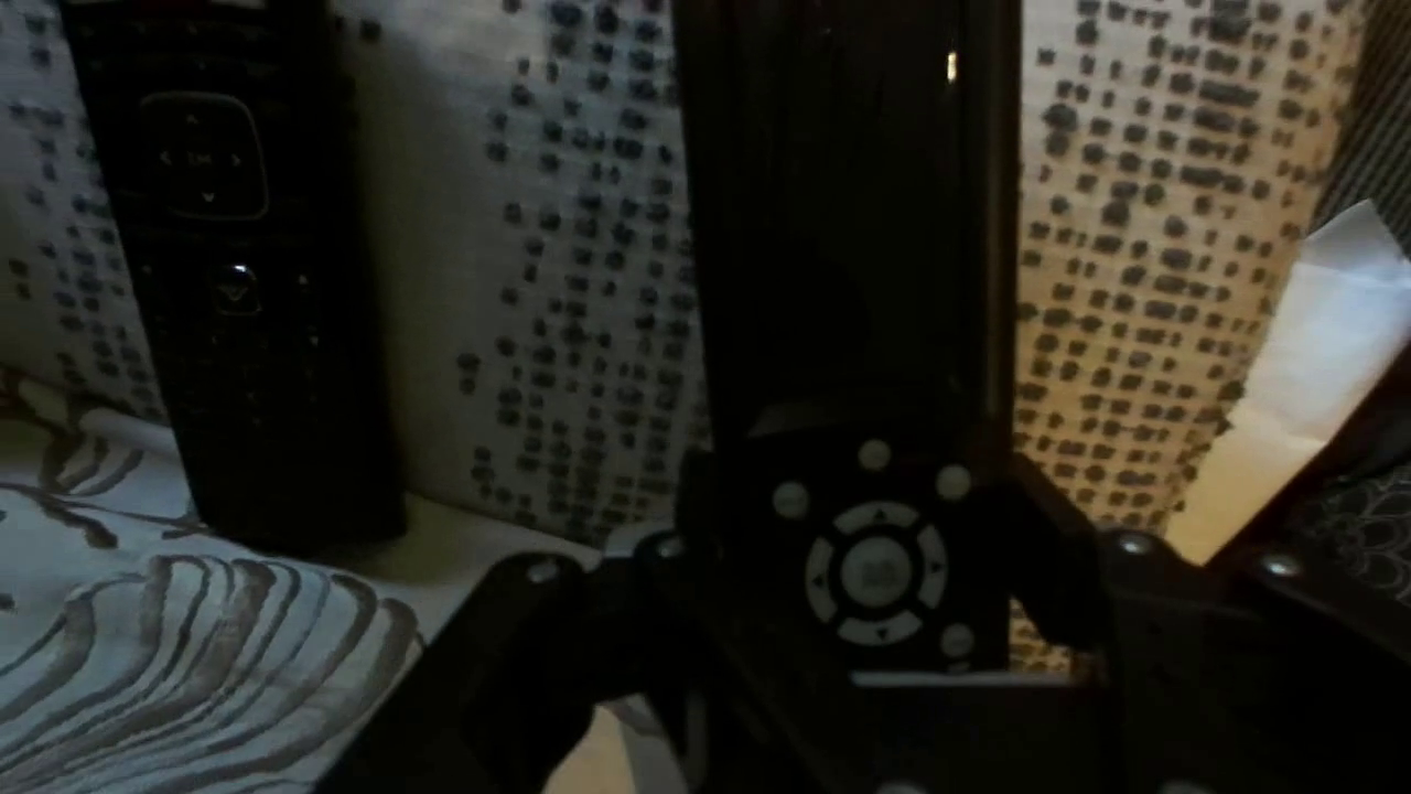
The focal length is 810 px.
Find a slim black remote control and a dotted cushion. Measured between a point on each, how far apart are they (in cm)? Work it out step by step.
Slim black remote control: at (207, 75), depth ≈ 16.8 cm
Dotted cushion: at (516, 89), depth ≈ 18.9 cm
Difference in the image plane ≈ 5.9 cm
Depth difference = 18.9 − 16.8 = 2.1 cm
Total distance = √(difference in the image plane² + depth difference²) = √(5.9² + 2.1²) = 6.3 cm
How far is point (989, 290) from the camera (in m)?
0.146
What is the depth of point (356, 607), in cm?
20.8
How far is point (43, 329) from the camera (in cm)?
21.8
